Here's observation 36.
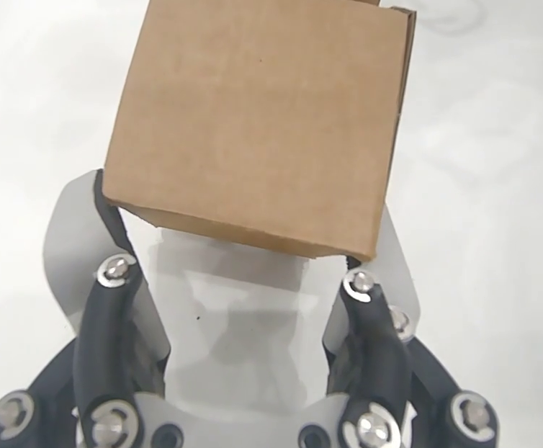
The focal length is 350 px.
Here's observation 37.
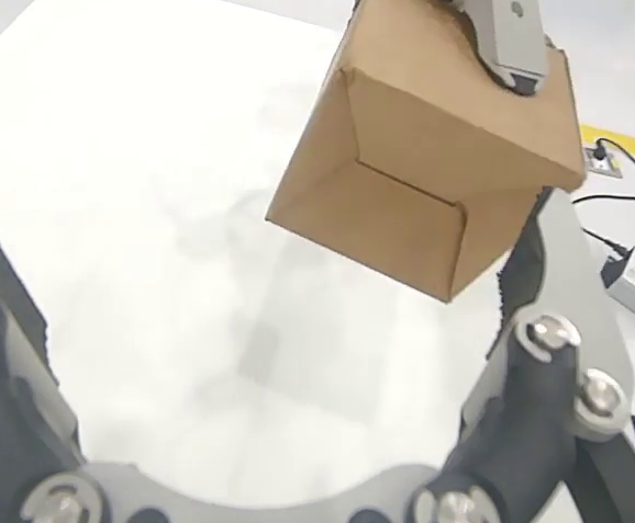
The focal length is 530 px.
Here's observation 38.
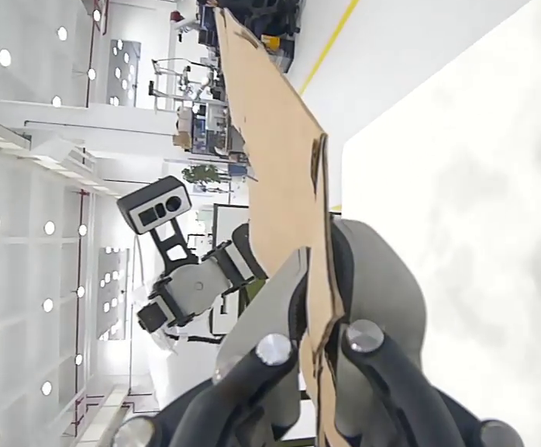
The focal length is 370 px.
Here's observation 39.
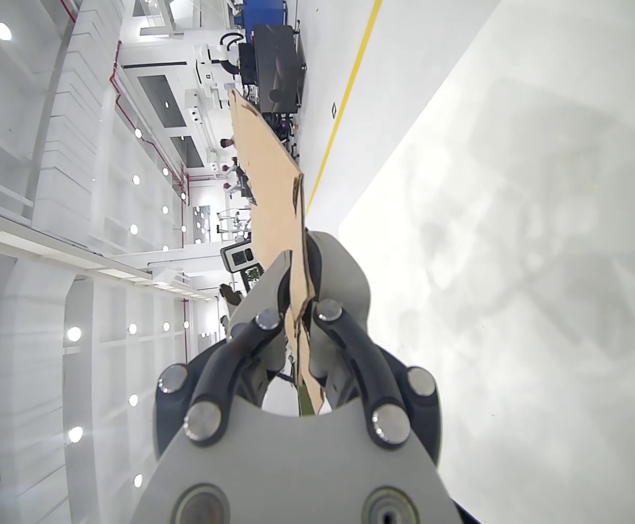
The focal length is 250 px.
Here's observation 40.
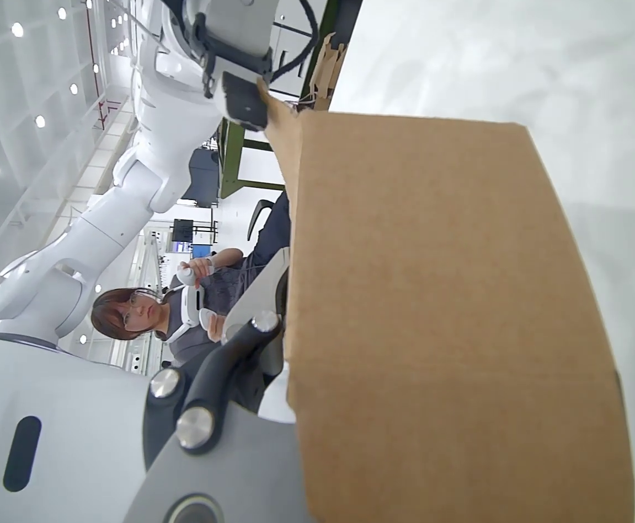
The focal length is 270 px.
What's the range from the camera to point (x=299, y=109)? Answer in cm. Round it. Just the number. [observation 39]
377
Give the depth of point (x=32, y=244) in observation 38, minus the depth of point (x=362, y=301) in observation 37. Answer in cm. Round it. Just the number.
587
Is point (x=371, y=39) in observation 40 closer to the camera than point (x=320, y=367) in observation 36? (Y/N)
N
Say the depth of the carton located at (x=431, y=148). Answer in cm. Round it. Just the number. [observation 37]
16
